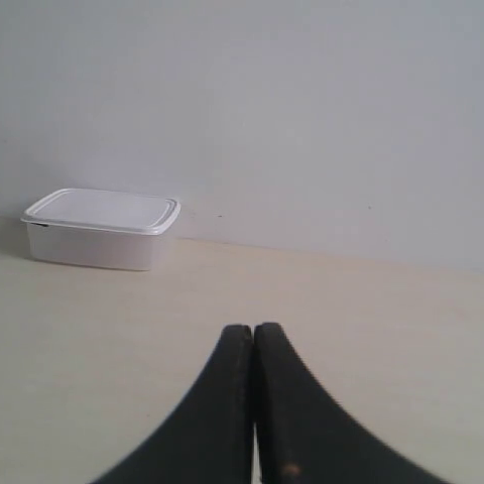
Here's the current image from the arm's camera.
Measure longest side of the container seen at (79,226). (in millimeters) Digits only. 184
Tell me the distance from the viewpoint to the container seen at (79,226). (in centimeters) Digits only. 62.2
